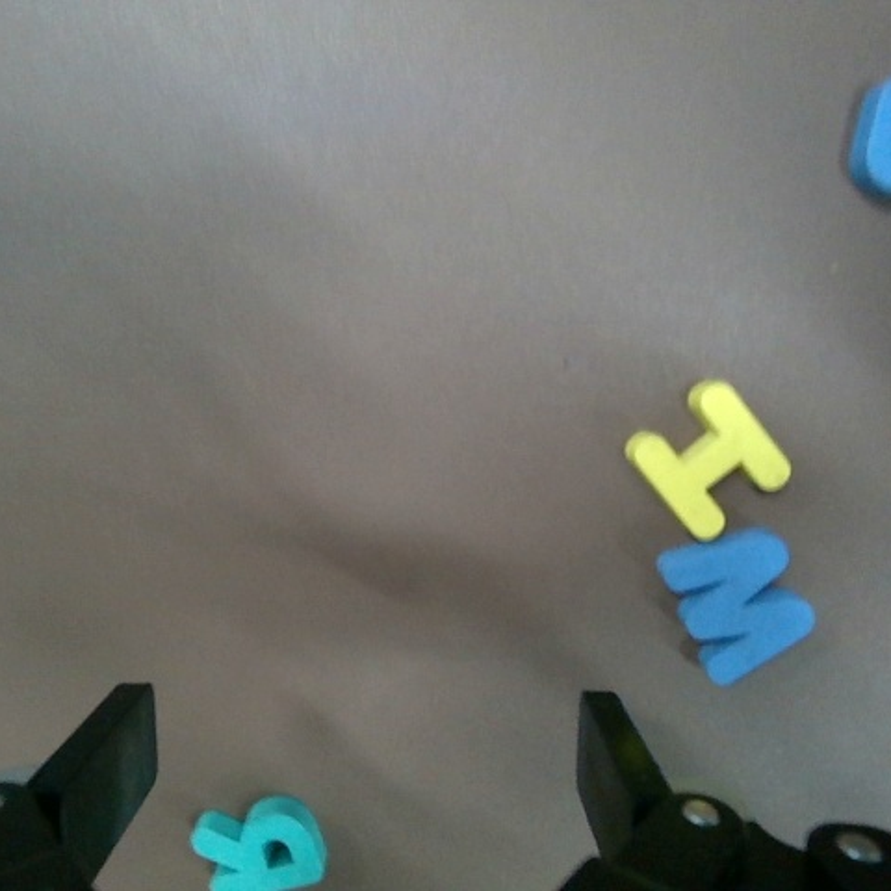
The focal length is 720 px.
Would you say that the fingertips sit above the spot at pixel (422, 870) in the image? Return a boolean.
true

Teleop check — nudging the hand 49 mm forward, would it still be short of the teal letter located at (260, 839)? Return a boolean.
false

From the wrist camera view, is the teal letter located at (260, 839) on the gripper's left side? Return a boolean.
true

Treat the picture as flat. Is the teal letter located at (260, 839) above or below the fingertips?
below

